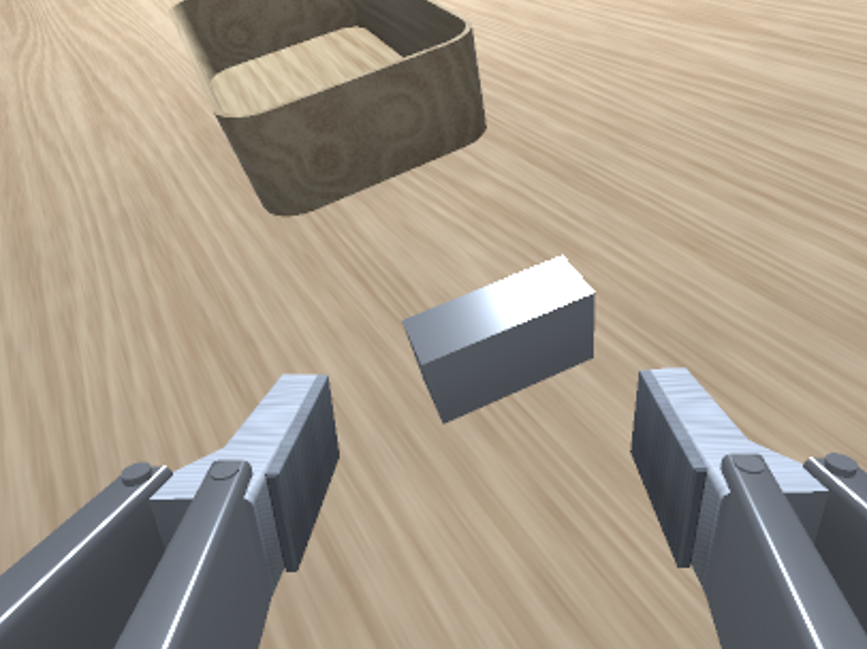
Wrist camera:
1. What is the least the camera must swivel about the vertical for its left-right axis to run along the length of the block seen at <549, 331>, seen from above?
20 degrees
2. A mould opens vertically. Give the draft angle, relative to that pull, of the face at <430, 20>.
0 degrees
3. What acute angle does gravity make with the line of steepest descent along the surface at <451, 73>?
0 degrees
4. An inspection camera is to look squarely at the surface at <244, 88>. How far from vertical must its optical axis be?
0 degrees
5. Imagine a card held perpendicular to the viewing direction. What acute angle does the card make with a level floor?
44 degrees
